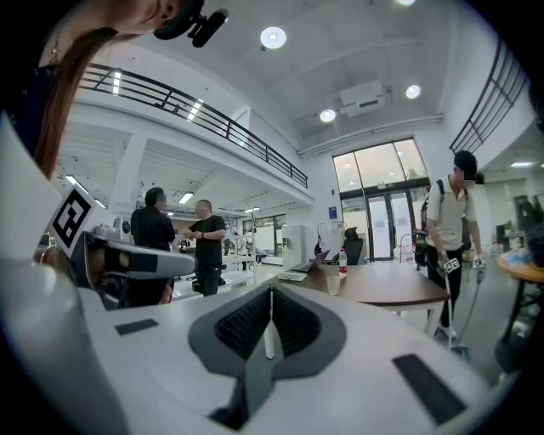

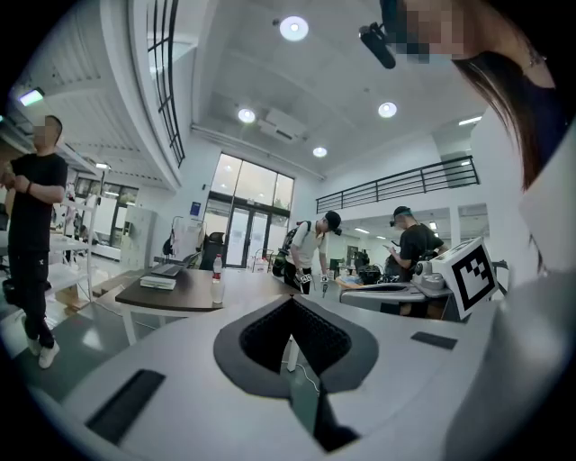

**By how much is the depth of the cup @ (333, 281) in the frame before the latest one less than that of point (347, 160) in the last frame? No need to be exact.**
471cm

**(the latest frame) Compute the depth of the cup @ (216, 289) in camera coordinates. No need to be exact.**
68cm

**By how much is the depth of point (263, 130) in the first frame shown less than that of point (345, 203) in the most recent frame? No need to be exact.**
155cm

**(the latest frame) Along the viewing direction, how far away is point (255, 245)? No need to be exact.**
525cm

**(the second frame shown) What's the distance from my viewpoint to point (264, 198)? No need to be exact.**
561cm

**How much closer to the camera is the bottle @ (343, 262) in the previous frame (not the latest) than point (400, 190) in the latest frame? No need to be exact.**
250cm

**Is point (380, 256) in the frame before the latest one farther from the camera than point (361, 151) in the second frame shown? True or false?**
false

